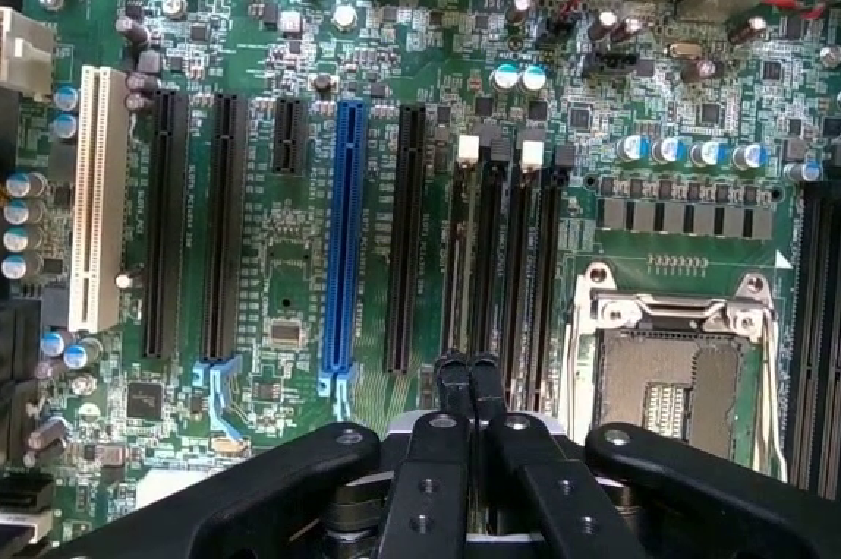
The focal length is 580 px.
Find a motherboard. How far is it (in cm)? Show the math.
Position in the image: (320, 185)
Endpoints: (16, 252), (799, 247)
Apparent span = √((799 - 16)² + (252 - 247)²) = 783 px
Actual span ≈ 26.9 cm
Distance from the camera = focal length × actual span / apparent span = 580 × 26.9 / 783 = 19.9 cm
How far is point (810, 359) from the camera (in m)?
0.20
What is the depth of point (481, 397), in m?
0.13
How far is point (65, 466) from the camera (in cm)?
19.9
